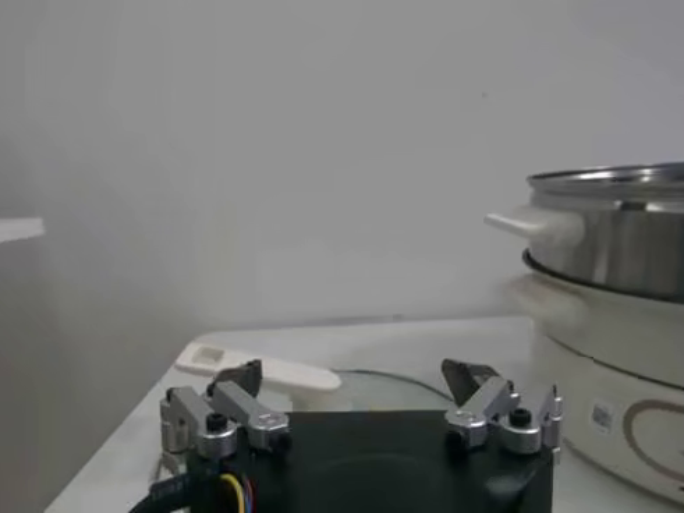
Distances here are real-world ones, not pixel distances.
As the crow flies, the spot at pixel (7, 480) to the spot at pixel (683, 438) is 103.7 centimetres.
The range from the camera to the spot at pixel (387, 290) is 72.4 centimetres.
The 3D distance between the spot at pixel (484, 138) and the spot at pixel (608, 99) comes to 17.9 centimetres.
